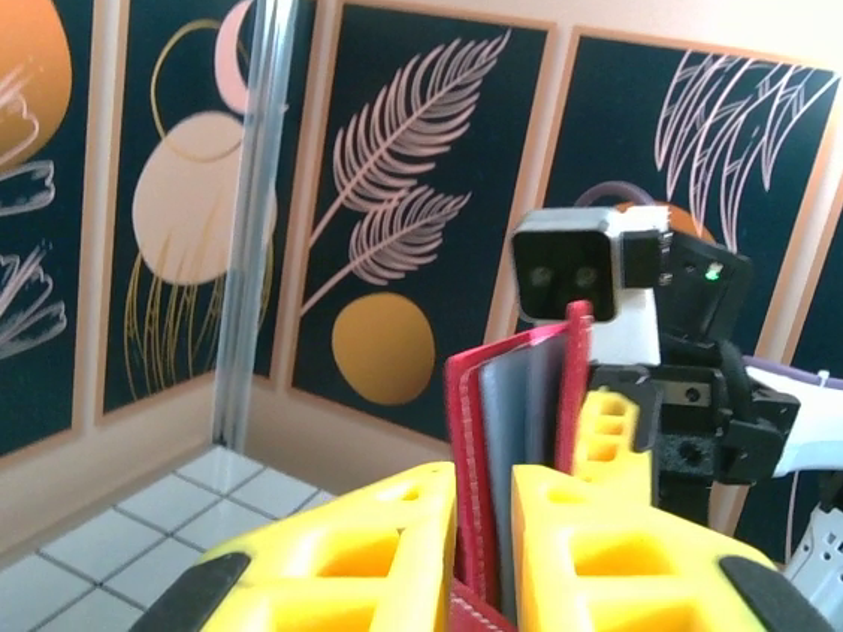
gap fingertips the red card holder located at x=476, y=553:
52 mm.
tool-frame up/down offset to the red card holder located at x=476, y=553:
46 mm down.
